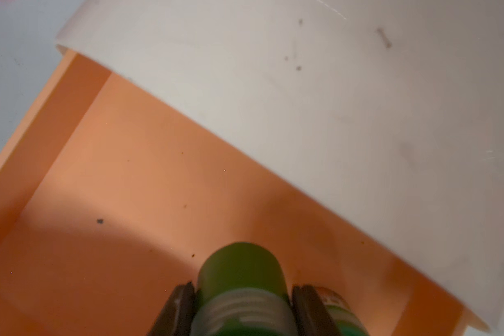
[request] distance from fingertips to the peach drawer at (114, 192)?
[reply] The peach drawer at (114, 192) is 8.4 cm away.
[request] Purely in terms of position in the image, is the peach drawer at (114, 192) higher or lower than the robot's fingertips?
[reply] In the image, the peach drawer at (114, 192) appears higher than the robot's fingertips.
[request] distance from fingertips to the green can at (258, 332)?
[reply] The green can at (258, 332) is 3.3 cm away.
